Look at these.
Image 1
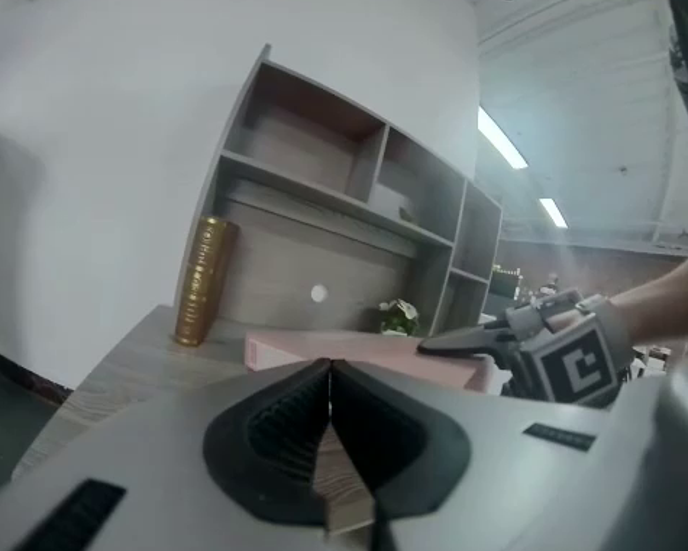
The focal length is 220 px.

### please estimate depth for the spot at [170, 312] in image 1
About 15.3 inches from the camera.

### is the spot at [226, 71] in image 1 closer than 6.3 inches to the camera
no

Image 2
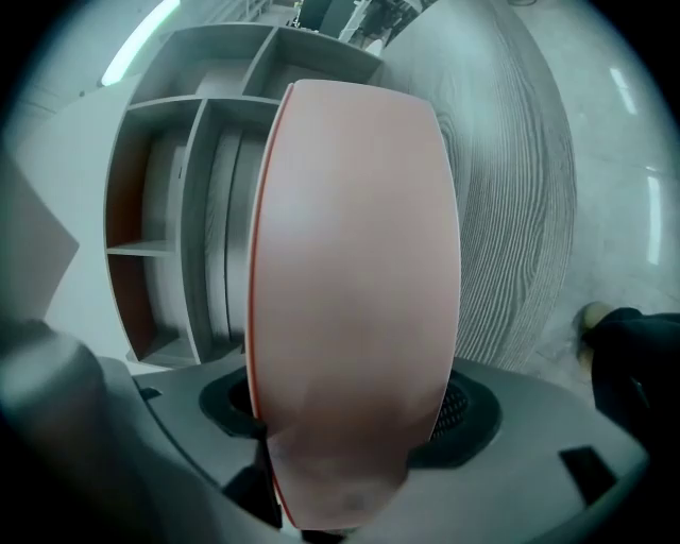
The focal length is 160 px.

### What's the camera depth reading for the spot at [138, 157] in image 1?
12.6 inches or so.

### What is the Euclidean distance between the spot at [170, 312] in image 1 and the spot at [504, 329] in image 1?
Close to 21.9 inches.

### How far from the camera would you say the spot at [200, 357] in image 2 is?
The spot at [200, 357] in image 2 sits about 11.4 inches away.

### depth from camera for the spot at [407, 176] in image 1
About 25.0 inches.

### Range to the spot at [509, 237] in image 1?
The camera is 163.2 inches from the spot at [509, 237] in image 1.

